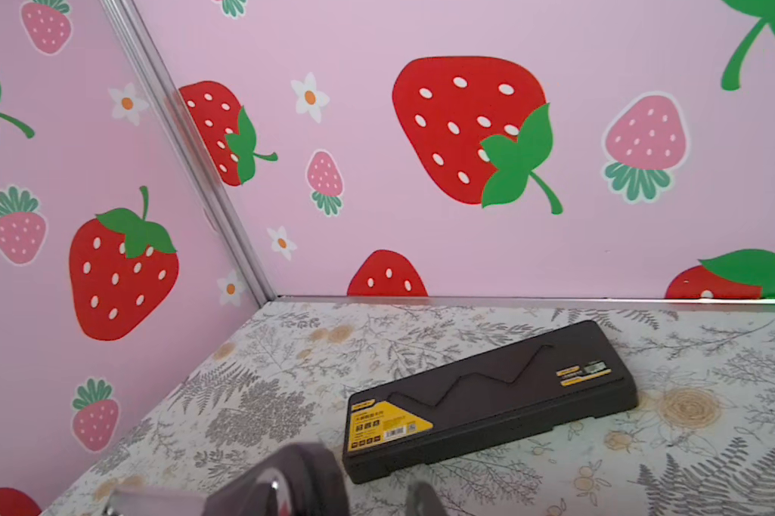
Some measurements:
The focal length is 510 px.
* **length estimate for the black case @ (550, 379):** 24.2 centimeters
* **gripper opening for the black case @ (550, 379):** 8.2 centimeters
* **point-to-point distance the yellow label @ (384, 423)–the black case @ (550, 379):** 14.9 centimeters
